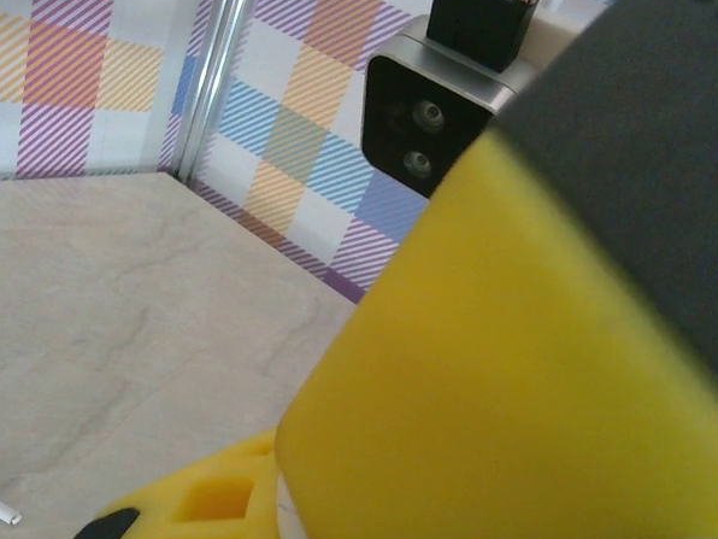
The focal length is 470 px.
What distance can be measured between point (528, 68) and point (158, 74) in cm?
65.8

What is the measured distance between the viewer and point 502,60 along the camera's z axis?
0.375ft

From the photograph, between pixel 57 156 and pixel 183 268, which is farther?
pixel 57 156

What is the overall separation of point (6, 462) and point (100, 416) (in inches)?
2.34

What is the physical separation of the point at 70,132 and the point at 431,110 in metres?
0.60

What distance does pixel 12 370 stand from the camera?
0.33 m

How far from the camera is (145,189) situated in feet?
2.10

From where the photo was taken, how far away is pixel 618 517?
32mm

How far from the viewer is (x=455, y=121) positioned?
0.412ft

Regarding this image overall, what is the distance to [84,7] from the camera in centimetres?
51.9

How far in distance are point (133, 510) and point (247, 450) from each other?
0.066 feet

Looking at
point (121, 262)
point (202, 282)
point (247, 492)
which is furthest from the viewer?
point (202, 282)

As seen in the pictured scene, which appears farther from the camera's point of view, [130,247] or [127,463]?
[130,247]

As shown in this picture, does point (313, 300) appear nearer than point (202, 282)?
No

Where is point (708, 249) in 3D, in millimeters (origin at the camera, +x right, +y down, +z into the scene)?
(25, -1, 34)

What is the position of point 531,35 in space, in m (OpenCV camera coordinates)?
(0.042, -0.057, 0.116)

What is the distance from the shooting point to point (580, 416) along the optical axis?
3.3 cm

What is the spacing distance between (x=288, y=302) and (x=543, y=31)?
0.47m

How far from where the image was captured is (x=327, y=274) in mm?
723

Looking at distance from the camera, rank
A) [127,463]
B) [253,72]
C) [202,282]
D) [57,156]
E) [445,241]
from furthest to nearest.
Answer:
[253,72] > [57,156] > [202,282] > [127,463] > [445,241]

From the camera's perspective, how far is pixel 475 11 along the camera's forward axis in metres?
0.12

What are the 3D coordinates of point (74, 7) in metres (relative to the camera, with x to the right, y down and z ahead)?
(-0.308, -0.282, 0.510)

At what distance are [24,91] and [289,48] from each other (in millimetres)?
330
